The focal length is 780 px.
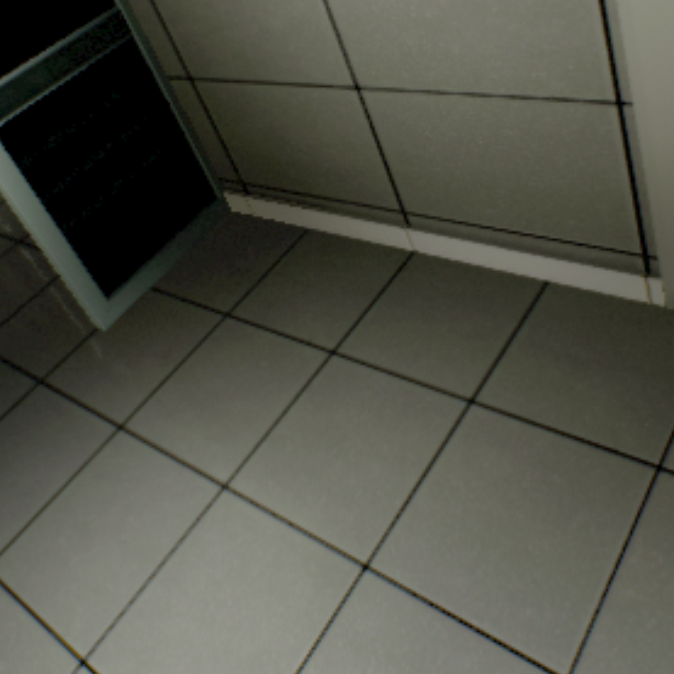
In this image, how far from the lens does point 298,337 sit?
2573 mm

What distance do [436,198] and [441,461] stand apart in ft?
2.67

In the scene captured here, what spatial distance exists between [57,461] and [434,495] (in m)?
1.23

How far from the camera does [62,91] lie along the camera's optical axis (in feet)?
8.48

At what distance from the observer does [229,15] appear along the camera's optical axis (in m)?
2.35

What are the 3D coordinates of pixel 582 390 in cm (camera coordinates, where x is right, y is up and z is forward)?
(63, -12, 205)

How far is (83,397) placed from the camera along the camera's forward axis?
8.99 feet

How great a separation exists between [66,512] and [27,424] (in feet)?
1.55

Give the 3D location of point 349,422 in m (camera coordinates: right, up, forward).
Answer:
(0.04, -0.21, 2.26)

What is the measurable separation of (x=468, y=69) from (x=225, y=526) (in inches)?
52.9

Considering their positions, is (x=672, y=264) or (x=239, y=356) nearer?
(x=672, y=264)

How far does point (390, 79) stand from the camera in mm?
2132

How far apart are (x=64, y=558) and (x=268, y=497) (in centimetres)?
59

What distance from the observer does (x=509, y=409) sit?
209cm

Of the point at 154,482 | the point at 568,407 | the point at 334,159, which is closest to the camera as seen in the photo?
the point at 568,407

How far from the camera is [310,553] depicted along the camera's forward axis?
6.66 feet

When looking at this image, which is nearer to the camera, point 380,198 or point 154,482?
point 154,482

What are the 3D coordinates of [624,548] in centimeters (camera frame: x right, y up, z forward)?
(61, -43, 176)

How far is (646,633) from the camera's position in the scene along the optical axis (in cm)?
164

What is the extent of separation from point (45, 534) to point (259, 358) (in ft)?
2.50

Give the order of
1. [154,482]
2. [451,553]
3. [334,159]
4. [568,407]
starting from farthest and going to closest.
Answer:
1. [334,159]
2. [154,482]
3. [568,407]
4. [451,553]

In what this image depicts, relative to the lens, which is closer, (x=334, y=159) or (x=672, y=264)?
(x=672, y=264)

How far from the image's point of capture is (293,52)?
2298 millimetres
